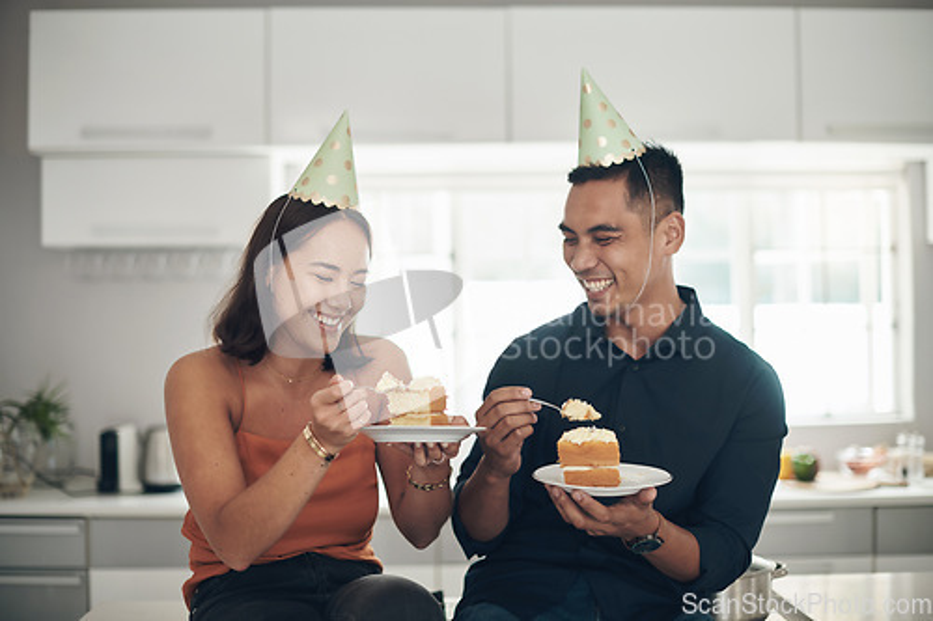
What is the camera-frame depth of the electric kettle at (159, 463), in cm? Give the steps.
Edge pixels: (151, 427), (166, 492)
True size parallel to the image plane ≈ 22.3 cm
Size in pixels = √((166 − 151)² + (492 − 427)²) = 67 px
Focal length ≈ 810 px
Depth = focal length × true size / size in pixels = 810 × 22.3 / 67 = 269.6 cm
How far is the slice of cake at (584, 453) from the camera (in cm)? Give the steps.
Edge pixels: (557, 456), (620, 456)
True size parallel to the image plane ≈ 9.9 cm
Size in pixels = 620 − 557 = 63 px
Depth = focal length × true size / size in pixels = 810 × 9.9 / 63 = 127.3 cm
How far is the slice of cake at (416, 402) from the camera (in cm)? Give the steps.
Edge pixels: (376, 391), (446, 391)
True size parallel to the image plane ≈ 11.6 cm
Size in pixels = 446 − 376 = 70 px
Depth = focal length × true size / size in pixels = 810 × 11.6 / 70 = 134.2 cm
